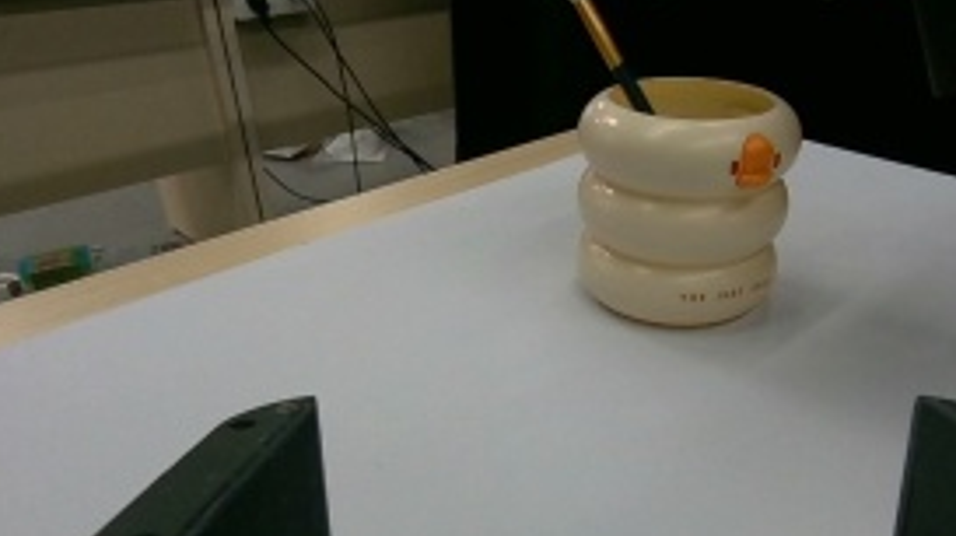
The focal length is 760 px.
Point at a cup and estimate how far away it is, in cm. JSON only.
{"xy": [684, 201], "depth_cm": 33.8}
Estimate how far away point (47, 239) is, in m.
1.92
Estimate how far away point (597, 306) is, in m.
0.40
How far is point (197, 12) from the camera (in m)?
1.44
